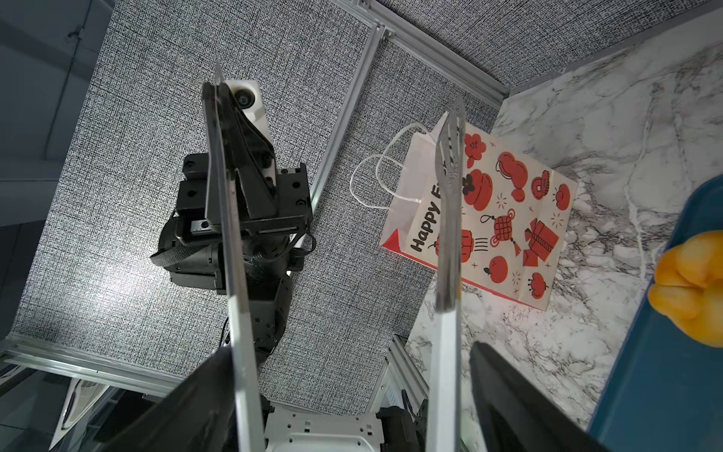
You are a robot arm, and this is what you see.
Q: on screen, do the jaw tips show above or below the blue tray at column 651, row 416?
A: In the image, the jaw tips are above the blue tray at column 651, row 416.
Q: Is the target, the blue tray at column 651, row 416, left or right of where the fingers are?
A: Right, as far as I can tell.
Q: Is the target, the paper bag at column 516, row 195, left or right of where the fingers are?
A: Right, as far as I can tell.
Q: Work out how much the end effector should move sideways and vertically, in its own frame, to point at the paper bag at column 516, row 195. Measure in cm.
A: The alignment correction needed for the paper bag at column 516, row 195 in the gripper's own frame is 25.1 cm to the right and 5.6 cm down.
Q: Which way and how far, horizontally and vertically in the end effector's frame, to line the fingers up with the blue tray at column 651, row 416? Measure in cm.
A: It's 31.1 cm to the right and 20.2 cm down in the gripper's frame.
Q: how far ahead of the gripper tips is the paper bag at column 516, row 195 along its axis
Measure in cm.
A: The paper bag at column 516, row 195 is 30.6 cm ahead.
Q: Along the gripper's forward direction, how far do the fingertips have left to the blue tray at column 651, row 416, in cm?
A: 9.1 cm more.
